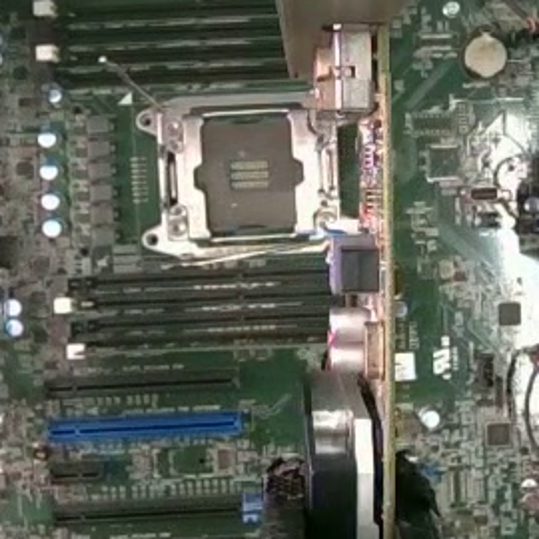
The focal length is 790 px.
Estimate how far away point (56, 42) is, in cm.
35.4
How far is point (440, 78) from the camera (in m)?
0.372
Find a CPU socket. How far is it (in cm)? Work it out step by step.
Pixel: (246, 158)
Edges: (160, 178), (336, 171)
Size in pixels = √((336 − 160)² + (178 − 171)²) = 176 px
True size ≈ 8.2 cm
Depth = focal length × true size / size in pixels = 790 × 8.2 / 176 = 36.8 cm
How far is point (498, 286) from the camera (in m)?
0.377
